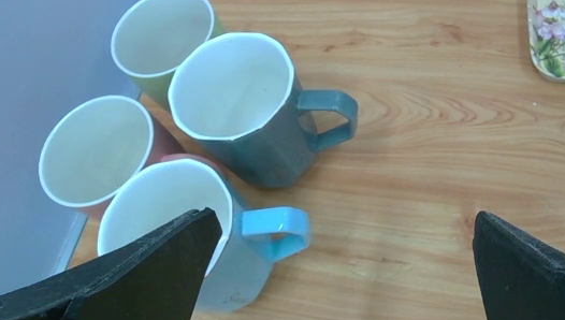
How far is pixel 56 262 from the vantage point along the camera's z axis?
470 millimetres

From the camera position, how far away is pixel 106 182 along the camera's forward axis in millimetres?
366

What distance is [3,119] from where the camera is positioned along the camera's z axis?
410 millimetres

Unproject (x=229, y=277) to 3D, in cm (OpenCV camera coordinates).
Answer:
(-3.0, 6.9, 27.7)

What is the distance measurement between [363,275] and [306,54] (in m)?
0.213

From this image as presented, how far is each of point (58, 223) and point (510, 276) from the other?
44.9 centimetres

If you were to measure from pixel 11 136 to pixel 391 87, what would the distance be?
1.059 feet

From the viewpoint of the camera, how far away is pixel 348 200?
1.191 feet

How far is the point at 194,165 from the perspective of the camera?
282 mm

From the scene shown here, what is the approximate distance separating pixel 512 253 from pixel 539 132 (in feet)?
0.898

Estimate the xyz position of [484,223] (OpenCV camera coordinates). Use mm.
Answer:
(60, 19, 131)

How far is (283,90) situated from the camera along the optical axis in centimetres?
31.9

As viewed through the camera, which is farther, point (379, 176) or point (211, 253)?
point (379, 176)

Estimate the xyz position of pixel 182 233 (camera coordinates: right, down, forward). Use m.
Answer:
(-0.026, 0.020, 0.129)

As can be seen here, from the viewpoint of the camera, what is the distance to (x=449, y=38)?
15.67 inches

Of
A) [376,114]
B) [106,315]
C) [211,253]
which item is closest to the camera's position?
[106,315]

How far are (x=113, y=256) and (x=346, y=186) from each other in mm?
276

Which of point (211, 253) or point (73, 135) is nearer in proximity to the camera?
point (211, 253)

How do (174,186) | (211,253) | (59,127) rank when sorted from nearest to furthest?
1. (211,253)
2. (174,186)
3. (59,127)

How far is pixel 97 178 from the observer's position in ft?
1.178

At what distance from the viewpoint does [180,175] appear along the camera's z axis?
293 millimetres

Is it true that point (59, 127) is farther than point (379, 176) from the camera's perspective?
No

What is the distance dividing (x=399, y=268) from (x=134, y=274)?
262 millimetres
